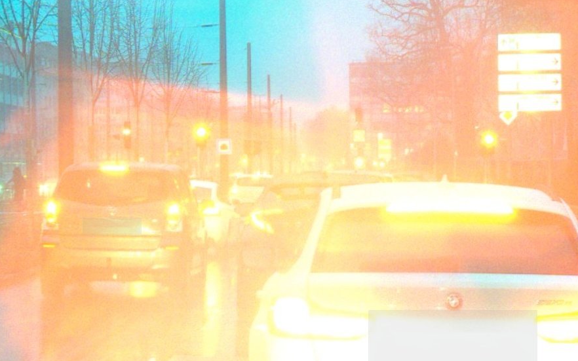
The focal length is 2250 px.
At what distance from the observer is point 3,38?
135ft

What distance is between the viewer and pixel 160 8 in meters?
62.0

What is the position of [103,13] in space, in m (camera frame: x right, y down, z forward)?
(-4.22, -3.79, 51.48)

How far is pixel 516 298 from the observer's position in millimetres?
9729

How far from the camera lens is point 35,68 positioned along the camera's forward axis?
4145 centimetres

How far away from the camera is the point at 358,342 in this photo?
9.73 metres

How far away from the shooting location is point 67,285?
25.6 m

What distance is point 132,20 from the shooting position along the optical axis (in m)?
51.9

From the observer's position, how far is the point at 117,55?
51.4 m

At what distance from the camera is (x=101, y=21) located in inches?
2017

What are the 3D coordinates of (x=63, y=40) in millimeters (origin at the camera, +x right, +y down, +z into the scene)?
(-4131, -2560, 41499)
